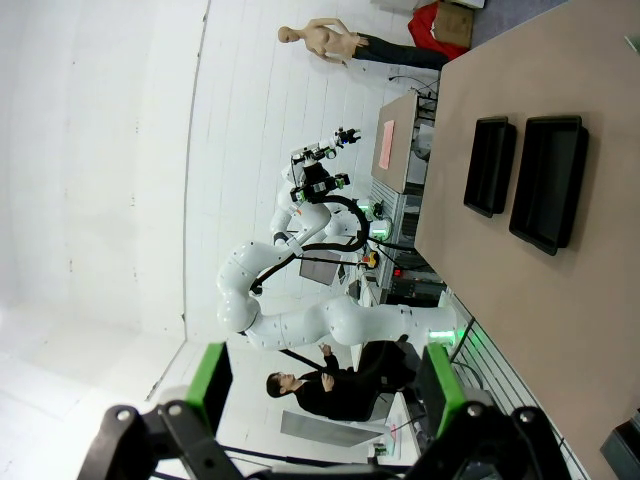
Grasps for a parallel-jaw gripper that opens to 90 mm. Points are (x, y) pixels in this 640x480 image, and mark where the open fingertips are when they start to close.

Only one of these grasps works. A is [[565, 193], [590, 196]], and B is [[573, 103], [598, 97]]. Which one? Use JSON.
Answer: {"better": "A", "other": "misses"}

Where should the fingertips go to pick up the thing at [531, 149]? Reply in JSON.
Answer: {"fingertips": [[567, 136], [571, 112]]}

